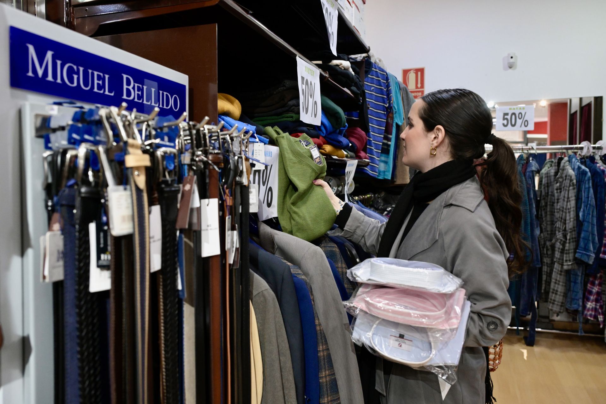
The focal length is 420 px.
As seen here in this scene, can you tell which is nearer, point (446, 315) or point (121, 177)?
point (121, 177)

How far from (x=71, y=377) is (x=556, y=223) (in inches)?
166

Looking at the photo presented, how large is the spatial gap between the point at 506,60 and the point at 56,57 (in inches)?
190

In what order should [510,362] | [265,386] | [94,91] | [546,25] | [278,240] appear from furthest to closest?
1. [546,25]
2. [510,362]
3. [278,240]
4. [265,386]
5. [94,91]

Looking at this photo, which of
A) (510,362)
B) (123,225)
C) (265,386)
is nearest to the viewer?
(123,225)

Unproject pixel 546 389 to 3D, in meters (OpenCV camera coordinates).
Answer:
(1.87, 1.43, 3.23)

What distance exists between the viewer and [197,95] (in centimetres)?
112

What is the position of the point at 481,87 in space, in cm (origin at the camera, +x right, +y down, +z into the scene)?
(199, -128, 470)

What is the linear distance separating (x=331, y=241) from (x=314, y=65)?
2.45ft

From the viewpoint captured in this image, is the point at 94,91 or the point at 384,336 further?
the point at 384,336

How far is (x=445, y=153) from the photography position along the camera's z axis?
5.36 feet

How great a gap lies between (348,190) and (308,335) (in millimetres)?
1291

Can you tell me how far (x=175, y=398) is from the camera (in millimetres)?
740

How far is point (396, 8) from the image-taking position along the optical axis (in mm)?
4961

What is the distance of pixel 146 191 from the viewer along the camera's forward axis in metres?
0.69

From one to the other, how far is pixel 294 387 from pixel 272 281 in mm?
295

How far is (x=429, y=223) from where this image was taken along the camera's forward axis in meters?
1.52

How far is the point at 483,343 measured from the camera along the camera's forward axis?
1.29m

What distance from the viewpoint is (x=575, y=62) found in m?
4.44

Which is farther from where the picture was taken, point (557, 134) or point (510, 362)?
point (557, 134)

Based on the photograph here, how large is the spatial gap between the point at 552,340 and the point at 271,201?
3987 millimetres

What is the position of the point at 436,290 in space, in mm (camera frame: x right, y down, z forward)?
(359, 238, 1140)

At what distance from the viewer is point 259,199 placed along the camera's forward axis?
1.48 meters
